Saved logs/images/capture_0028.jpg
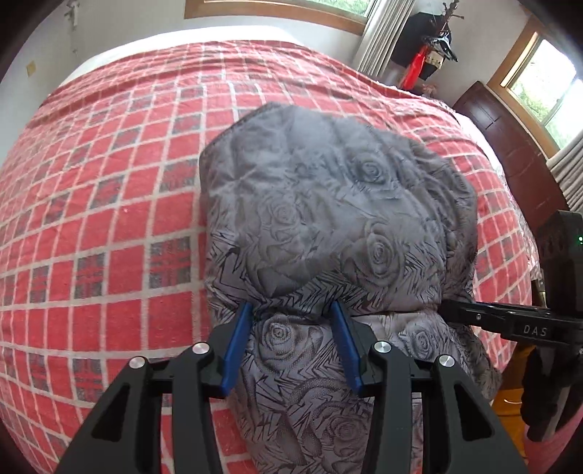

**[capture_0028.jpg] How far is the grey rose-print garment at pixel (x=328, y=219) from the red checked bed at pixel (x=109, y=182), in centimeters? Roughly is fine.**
26

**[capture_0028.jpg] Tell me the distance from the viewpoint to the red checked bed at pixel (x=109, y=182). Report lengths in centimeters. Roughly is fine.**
19

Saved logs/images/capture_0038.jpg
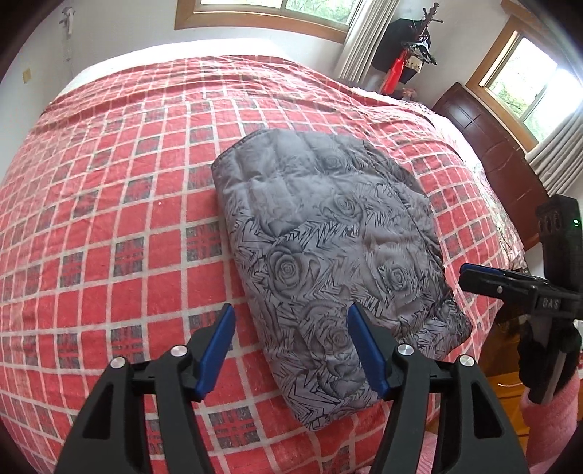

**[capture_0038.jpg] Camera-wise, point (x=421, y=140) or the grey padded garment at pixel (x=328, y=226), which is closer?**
grey padded garment at pixel (x=328, y=226)

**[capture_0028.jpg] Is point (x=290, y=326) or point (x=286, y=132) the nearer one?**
point (x=290, y=326)

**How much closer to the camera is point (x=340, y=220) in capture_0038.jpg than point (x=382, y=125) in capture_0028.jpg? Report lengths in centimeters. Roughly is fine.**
17

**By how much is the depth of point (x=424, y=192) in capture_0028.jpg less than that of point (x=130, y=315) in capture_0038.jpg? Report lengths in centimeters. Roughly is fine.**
3

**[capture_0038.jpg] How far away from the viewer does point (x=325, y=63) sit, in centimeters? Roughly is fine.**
151

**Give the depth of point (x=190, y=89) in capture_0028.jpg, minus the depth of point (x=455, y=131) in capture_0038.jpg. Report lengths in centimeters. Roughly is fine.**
-116

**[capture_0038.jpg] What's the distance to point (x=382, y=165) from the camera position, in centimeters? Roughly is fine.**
24

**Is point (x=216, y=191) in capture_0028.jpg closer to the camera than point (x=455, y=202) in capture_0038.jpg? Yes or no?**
Yes

